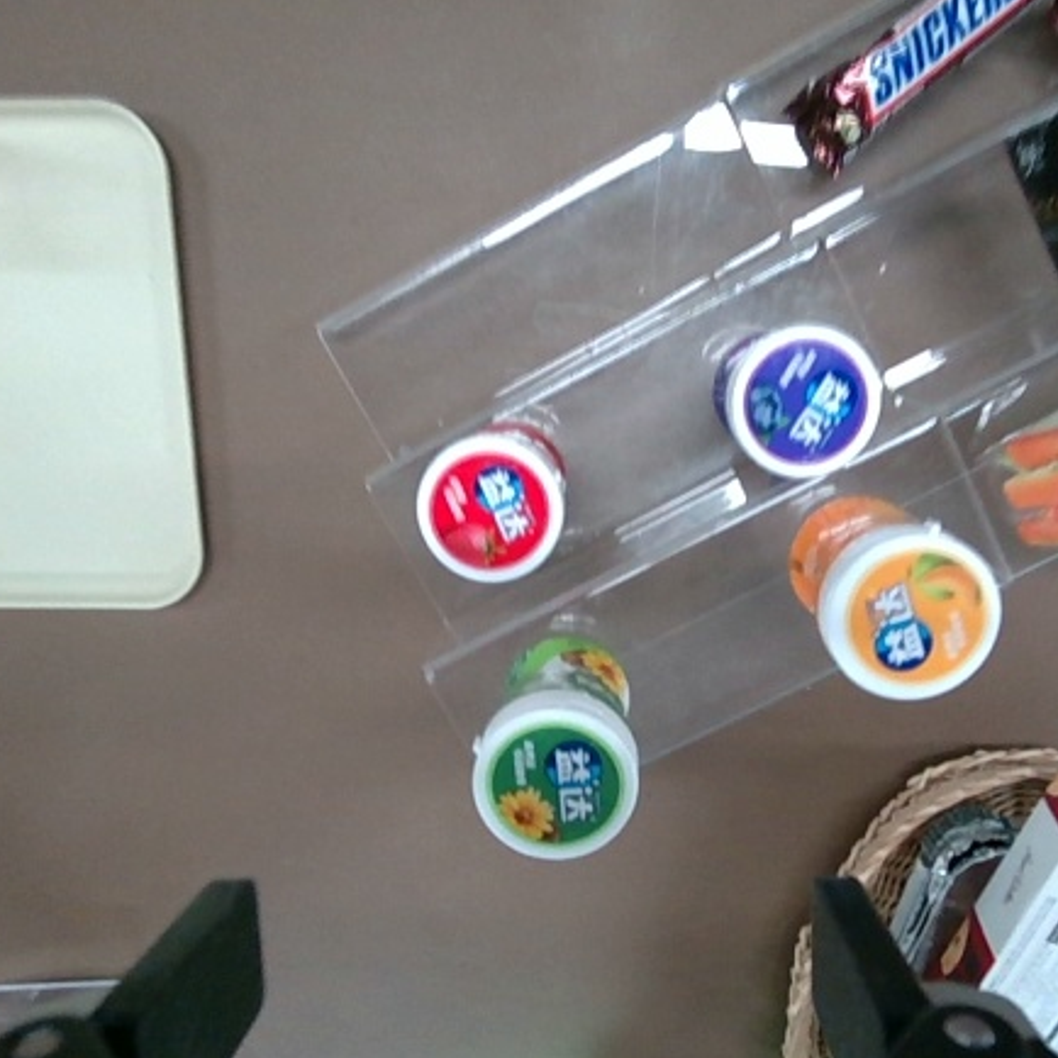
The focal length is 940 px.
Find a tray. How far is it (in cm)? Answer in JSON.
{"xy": [47, 496], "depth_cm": 52.5}
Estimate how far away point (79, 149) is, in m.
0.484
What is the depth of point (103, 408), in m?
0.514
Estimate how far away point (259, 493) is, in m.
0.524
